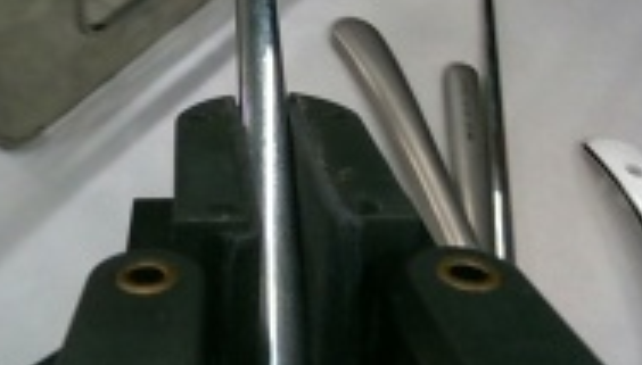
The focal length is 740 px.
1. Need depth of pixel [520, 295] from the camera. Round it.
7 cm
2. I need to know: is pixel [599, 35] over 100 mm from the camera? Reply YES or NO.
YES
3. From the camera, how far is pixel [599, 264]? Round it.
25 cm
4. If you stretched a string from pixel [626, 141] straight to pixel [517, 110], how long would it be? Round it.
4 cm
